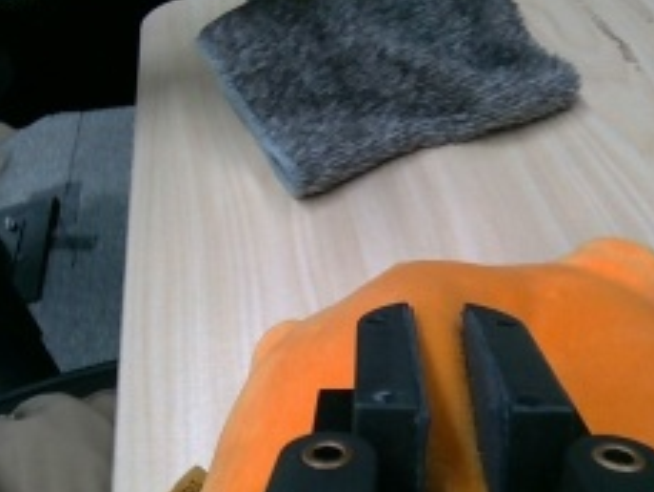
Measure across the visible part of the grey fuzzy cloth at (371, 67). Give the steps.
Physical span ≈ 14.2 cm
Edges: (238, 113), (519, 17)
Apparent span = √((519 - 238)² + (113 - 17)²) = 297 px
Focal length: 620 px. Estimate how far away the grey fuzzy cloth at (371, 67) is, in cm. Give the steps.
Depth = focal length · physical span / apparent span = 620 · 14.2 / 297 = 29.6 cm
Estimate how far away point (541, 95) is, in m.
0.281
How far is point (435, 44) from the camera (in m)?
0.301
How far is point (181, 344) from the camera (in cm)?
25.0
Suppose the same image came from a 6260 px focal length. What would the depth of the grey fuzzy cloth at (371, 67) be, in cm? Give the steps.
Depth = focal length · physical span / apparent span = 6260 · 14.2 / 297 = 299.3 cm
